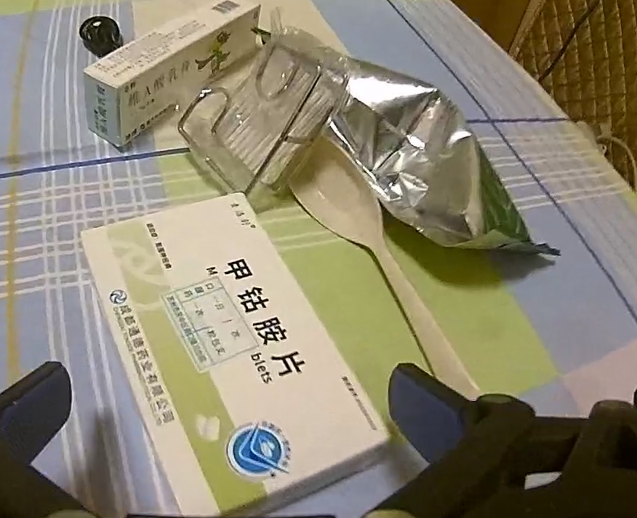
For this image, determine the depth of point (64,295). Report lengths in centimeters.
about 20.4 centimeters
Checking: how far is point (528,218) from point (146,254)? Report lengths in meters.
about 0.212 meters
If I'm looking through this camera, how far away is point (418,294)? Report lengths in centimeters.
about 24.5 centimeters
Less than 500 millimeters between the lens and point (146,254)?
yep
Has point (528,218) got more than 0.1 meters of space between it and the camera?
yep
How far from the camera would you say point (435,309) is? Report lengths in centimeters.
about 24.1 centimeters
